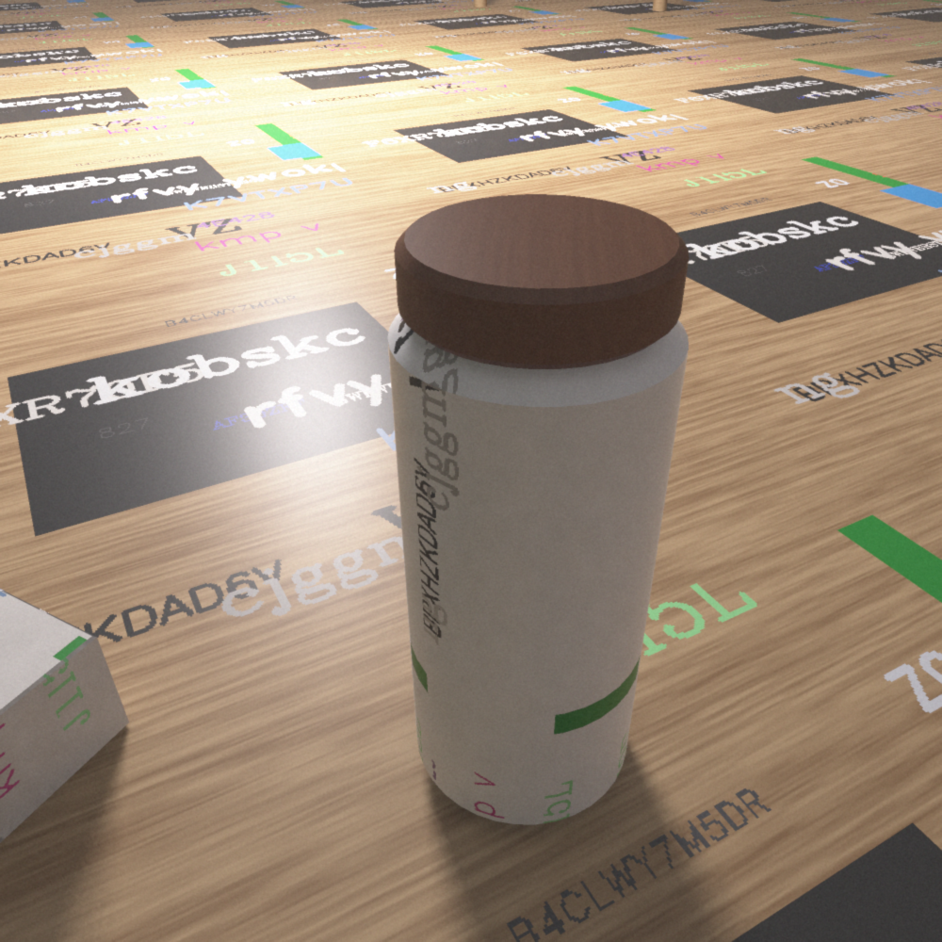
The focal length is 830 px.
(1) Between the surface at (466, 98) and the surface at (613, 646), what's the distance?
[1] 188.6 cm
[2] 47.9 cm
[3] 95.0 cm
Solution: 3
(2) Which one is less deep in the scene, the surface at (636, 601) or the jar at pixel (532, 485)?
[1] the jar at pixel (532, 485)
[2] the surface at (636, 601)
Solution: 1
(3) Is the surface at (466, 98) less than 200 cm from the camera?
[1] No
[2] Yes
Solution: 2
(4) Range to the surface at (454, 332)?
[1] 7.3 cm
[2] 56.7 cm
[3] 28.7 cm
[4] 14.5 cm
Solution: 4
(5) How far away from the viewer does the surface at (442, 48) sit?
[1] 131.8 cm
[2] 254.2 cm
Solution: 1
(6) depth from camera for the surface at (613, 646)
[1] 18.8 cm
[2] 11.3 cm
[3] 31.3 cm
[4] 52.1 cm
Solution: 1
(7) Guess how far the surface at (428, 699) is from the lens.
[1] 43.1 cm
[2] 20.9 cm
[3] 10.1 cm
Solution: 2
